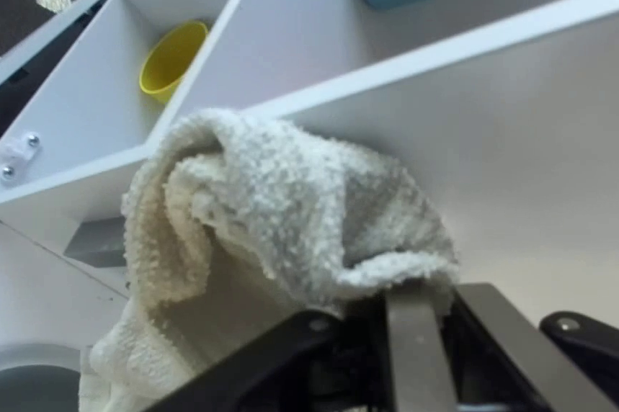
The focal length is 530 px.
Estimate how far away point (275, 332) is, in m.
0.11
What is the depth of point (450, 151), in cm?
13.1
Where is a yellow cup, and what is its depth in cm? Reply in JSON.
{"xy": [173, 54], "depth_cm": 45.0}
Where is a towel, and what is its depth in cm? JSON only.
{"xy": [284, 221], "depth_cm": 11.9}
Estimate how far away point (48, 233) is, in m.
0.26
